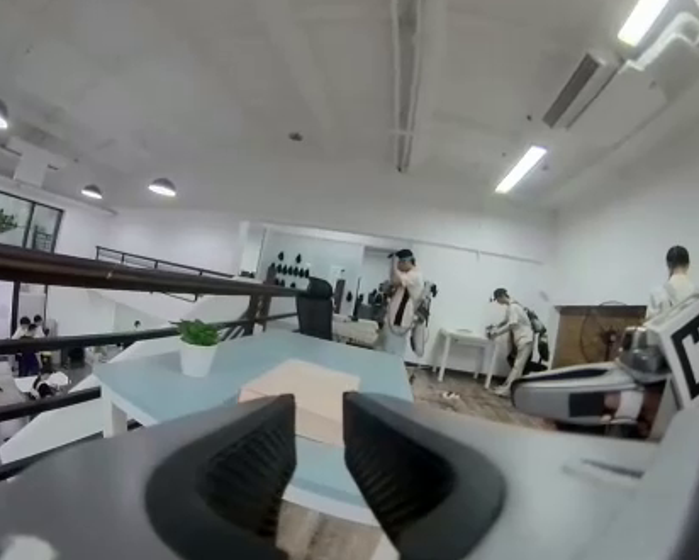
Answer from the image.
What's the distance to the spot at pixel <357, 343> from the camera position? [m] That's 2.30 m.
How far back from the lens is the spot at pixel <151, 107>? [m] Around 2.96 m.
nearer the camera? the spot at pixel <228, 72> or the spot at pixel <399, 372> Closer: the spot at pixel <399, 372>
How far back from the lens is the spot at pixel <479, 55>? [m] The spot at pixel <479, 55> sits about 1.78 m away.
